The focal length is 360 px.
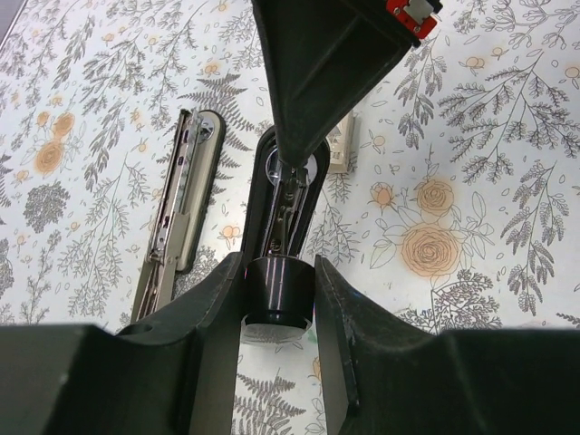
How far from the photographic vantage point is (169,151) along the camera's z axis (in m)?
0.35

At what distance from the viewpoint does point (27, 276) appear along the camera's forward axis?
36.5cm

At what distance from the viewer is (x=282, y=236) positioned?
15.8 cm

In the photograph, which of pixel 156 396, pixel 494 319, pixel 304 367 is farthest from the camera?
pixel 494 319

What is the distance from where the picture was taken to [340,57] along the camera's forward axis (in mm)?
151

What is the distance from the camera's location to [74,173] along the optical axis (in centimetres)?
38.3

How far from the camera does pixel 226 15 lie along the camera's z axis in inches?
14.95

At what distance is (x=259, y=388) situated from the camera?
10.55 inches

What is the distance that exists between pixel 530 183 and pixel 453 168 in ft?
0.17

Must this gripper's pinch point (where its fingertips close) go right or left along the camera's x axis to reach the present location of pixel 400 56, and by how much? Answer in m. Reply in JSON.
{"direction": "right", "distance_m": 0.049}

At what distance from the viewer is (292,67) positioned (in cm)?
15.8

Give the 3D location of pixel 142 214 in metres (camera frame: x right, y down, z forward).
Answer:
(-0.135, -0.006, 0.343)

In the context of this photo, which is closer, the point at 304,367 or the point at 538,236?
the point at 304,367

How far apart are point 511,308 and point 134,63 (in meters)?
0.43

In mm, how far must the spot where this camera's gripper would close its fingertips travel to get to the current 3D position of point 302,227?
38

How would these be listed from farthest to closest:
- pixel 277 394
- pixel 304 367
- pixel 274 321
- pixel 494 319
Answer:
pixel 277 394, pixel 494 319, pixel 274 321, pixel 304 367

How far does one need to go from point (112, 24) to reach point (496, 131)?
0.44 metres

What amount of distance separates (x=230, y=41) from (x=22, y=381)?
394mm

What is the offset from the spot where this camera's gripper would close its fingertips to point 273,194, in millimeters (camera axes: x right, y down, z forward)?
(-4, -31, 32)

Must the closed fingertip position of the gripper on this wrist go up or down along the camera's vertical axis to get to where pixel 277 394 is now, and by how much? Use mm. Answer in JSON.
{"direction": "down", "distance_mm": 112}

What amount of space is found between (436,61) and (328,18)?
19.8 cm

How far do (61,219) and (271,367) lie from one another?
27.1 cm

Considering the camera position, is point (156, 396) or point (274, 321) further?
point (274, 321)

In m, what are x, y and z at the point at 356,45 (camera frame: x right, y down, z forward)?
(0.030, -0.072, 0.146)

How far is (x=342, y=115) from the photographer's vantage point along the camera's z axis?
0.557 feet

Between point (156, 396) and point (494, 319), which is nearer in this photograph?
point (156, 396)

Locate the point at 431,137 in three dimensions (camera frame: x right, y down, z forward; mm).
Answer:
(119, -67, 282)
